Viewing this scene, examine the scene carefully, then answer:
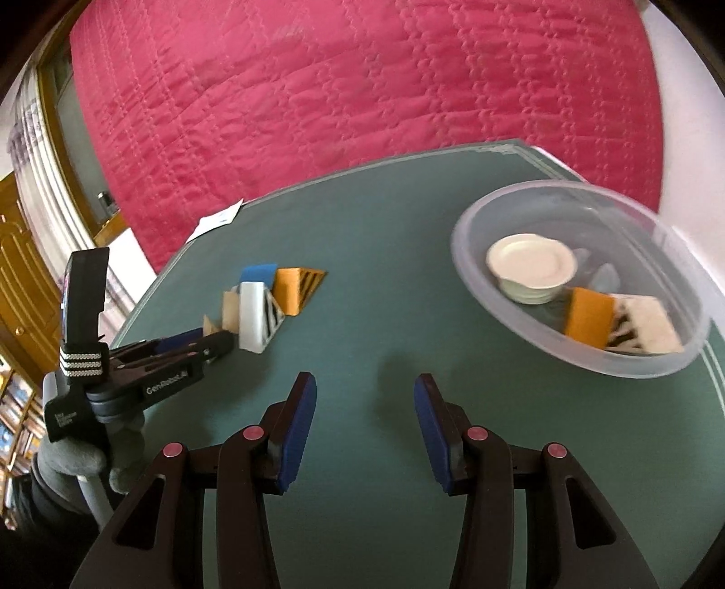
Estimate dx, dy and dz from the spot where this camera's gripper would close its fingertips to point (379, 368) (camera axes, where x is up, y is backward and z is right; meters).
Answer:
(-0.003, -0.047, 0.009)

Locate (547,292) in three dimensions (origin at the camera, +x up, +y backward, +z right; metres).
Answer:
(0.009, -0.151, 0.118)

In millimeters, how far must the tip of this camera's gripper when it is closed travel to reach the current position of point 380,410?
36

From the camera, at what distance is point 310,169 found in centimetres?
56.0

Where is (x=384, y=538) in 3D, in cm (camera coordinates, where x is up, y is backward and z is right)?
(-11.2, -10.0, 1.1)

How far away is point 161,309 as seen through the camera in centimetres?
35.5

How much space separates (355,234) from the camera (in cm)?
31.4

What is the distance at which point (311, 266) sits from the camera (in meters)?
0.291

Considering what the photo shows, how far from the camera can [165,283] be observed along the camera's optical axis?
428 mm

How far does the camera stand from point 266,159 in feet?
1.805

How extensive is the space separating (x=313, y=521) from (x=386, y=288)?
179mm

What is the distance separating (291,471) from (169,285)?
1.553ft

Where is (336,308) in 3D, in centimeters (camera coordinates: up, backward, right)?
(-0.1, -23.0, -2.1)

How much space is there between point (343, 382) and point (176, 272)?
44.5cm

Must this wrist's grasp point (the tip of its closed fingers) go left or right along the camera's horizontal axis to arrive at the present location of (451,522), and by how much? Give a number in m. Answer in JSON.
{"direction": "right", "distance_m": 0.041}

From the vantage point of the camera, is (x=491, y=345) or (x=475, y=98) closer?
(x=491, y=345)

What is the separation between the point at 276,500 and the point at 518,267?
212mm

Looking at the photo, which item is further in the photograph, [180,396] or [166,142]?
[166,142]

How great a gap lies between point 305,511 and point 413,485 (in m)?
0.061

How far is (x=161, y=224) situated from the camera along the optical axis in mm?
692

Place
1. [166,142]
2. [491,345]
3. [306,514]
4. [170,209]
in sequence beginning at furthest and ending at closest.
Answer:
[170,209], [166,142], [491,345], [306,514]

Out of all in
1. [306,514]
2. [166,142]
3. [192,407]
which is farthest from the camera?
[166,142]

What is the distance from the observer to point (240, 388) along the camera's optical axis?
0.196m

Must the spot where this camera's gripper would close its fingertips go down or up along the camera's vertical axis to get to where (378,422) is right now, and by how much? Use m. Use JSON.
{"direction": "down", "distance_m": 0.029}

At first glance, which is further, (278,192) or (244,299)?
(278,192)

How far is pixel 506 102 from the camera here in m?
0.398

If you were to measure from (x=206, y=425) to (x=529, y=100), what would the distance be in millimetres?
724
